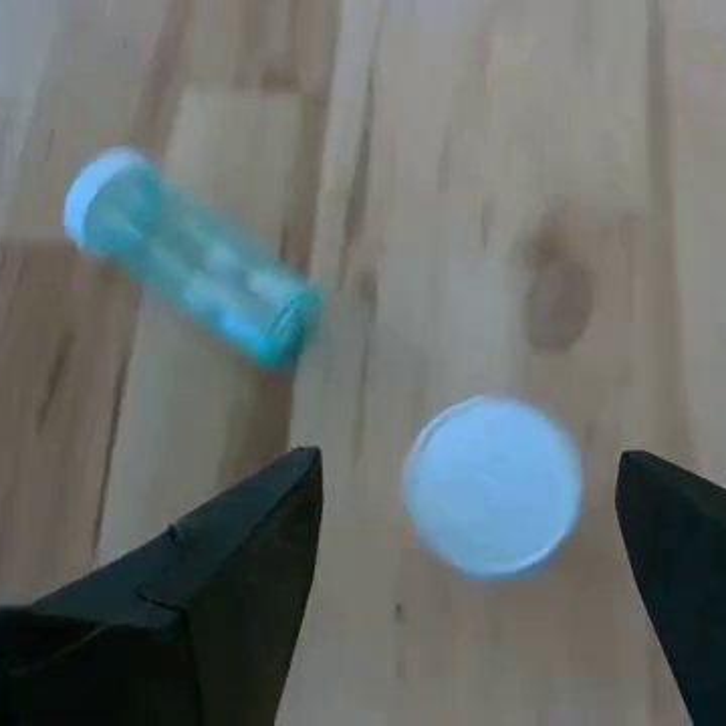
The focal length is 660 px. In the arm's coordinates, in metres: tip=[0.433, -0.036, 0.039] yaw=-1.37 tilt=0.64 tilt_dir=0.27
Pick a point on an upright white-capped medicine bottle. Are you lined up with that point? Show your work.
Upright white-capped medicine bottle: at (493, 487)
Going straight down, the gripper lands at: (484, 482)
Offset right in the picture ≈ 0.001 m
Offset up in the picture ≈ -0.002 m
Picture right, in the arm's axes = (cos(yaw), sin(yaw)) = (cos(-1.37), sin(-1.37)) = (0.199, -0.980)
Picture up, in the arm's axes = (-sin(yaw), cos(yaw)) = (0.980, 0.199)
Move = offset right × picture right + offset up × picture up = 0.001 × (0.199, -0.980) + (-0.002) × (0.980, 0.199) = (-0.002, -0.001) m
New position = tip + move = (0.433, -0.036) + (-0.002, -0.001) = (0.431, -0.037) m
Length of the move = √((-0.002)² + (-0.001)²) = 0.002 m
Lined up (within 0.02 m)? 0.002 < 0.02, so yes
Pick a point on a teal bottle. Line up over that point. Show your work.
Teal bottle: at (194, 263)
Going straight down, the gripper lands at: (484, 482)
Offset right in the picture ≈ -0.068 m
Offset up in the picture ≈ 0.058 m
Picture right, in the arm's axes = (cos(yaw), sin(yaw)) = (cos(-1.37), sin(-1.37)) = (0.199, -0.980)
Picture up, in the arm's axes = (-sin(yaw), cos(yaw)) = (0.980, 0.199)
Move = offset right × picture right + offset up × picture up = -0.068 × (0.199, -0.980) + 0.058 × (0.980, 0.199) = (0.043, 0.078) m
New position = tip + move = (0.433, -0.036) + (0.043, 0.078) = (0.476, 0.042) m
Length of the move = √(0.043² + 0.078²) = 0.089 m
Lined up before the move (within 0.02 m)? 0.089 ≥ 0.02, so no
